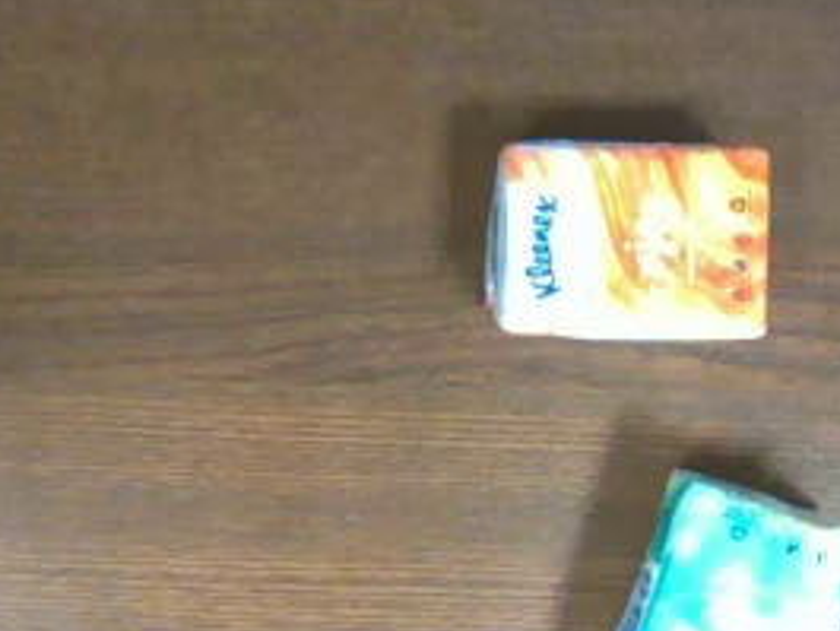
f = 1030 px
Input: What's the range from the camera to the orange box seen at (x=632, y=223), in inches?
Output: roughly 11.4 in
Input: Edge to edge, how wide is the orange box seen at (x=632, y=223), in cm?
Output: roughly 7.6 cm
